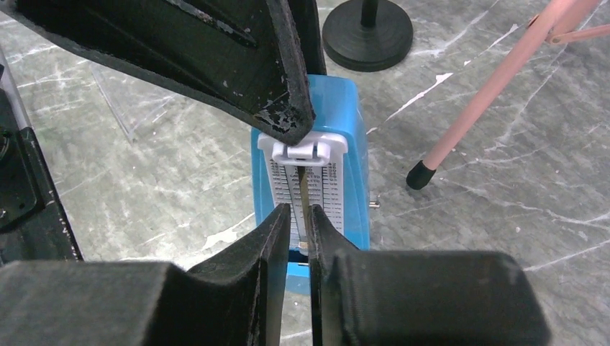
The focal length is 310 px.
Find the depth of the point at (x=309, y=104). roughly 9.9 centimetres
Guess how far the pink music stand located at (x=421, y=175) is from the lens. roughly 28.8 centimetres
In this picture, how far from the camera is the point at (x=538, y=294)? roughly 26.0 centimetres
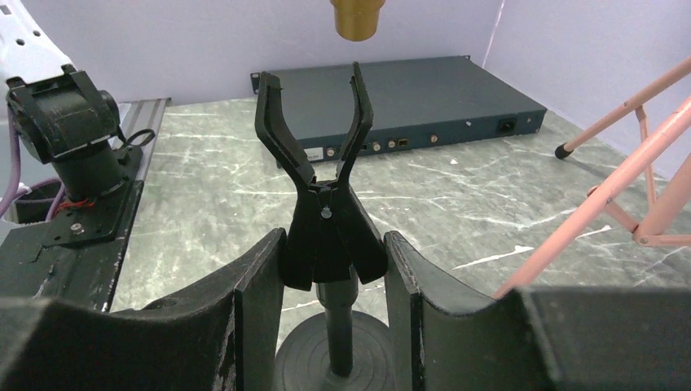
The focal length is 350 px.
Find the depth of the black stand clip located at (x=330, y=227). roughly 12.4 centimetres
Guess how far the point at (x=228, y=47) is from the lens. roughly 67.0 centimetres
In this picture, how far from the camera is the point at (x=365, y=173)? roughly 50.2 centimetres
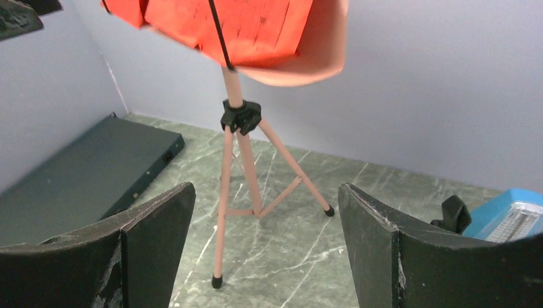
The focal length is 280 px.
Find the depth of the blue metronome located at (x=513, y=221). roughly 37.9 centimetres
Guess how far the point at (x=436, y=139) is from the lens. roughly 60.0 centimetres
In this picture, how far from the camera is the point at (x=83, y=160)? roughly 71.9 centimetres
